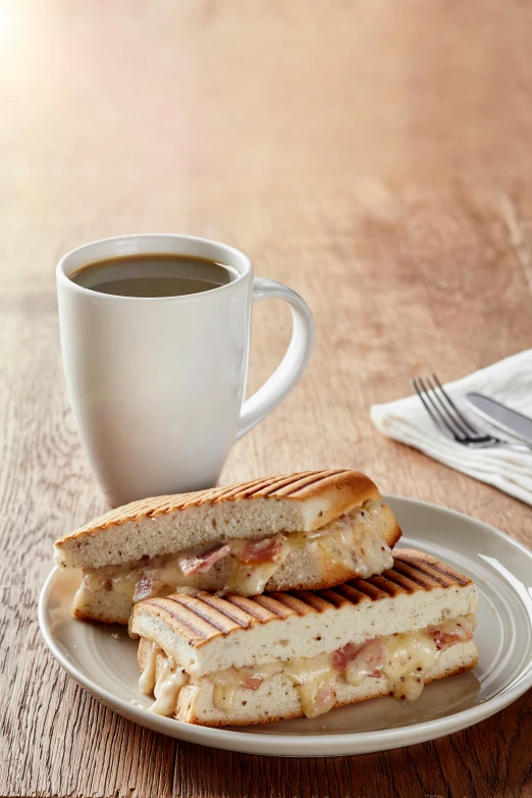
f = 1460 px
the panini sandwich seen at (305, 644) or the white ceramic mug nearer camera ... panini sandwich
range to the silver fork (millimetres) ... 763
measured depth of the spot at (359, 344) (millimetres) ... 883
